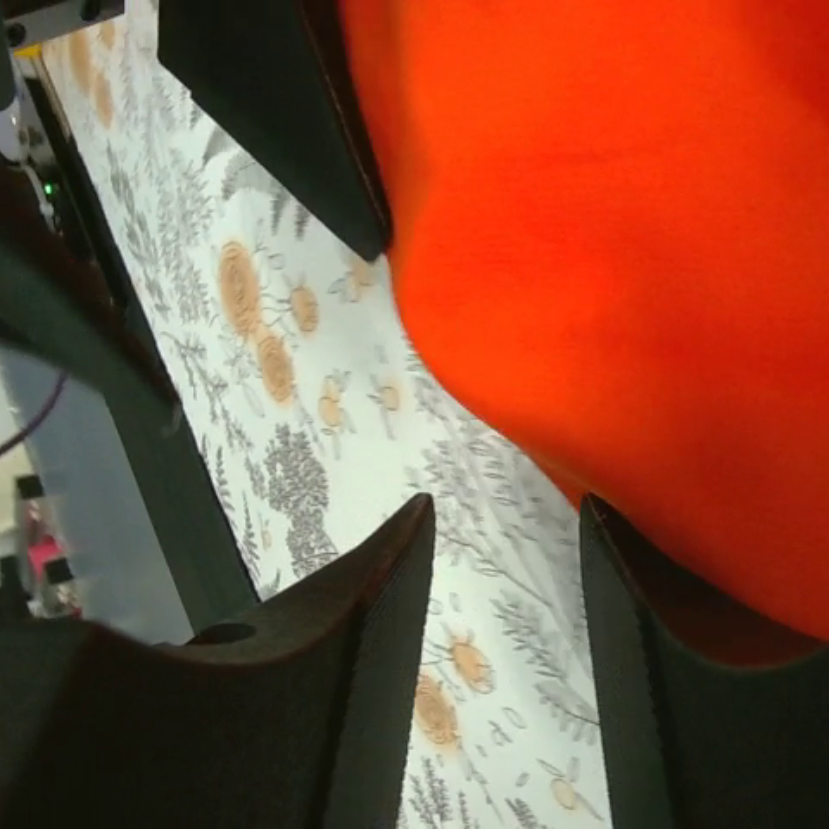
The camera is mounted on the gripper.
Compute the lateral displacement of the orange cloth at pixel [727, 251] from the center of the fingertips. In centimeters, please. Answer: right by 3.5
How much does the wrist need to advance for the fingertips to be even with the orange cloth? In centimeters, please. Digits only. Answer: 0.7
